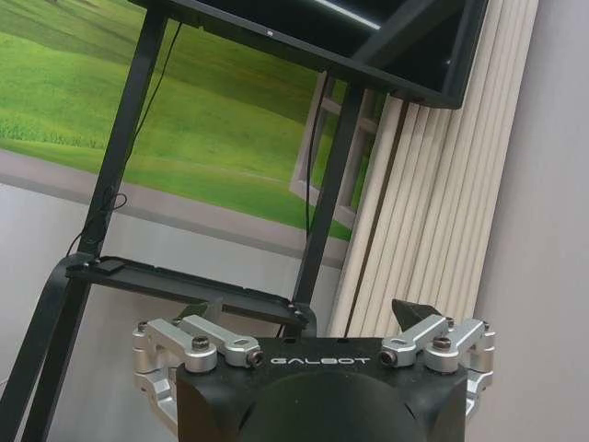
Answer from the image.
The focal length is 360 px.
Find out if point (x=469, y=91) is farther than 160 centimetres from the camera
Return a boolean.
false
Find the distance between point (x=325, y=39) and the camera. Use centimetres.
Estimated at 80.8 centimetres.
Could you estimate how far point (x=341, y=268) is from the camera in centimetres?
The depth is 106.5 centimetres.
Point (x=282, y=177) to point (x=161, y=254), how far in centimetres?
Roughly 39.5 centimetres in a straight line.
